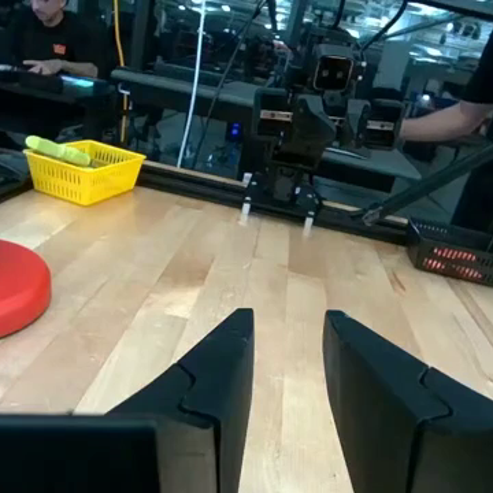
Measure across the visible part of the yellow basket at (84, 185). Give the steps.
True size ≈ 15.8 cm
Edge pixels: (32, 173), (138, 173)
Size in pixels = 138 − 32 = 106 px
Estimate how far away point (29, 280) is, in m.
0.375
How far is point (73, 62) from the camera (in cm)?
260.8
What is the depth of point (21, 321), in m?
0.351
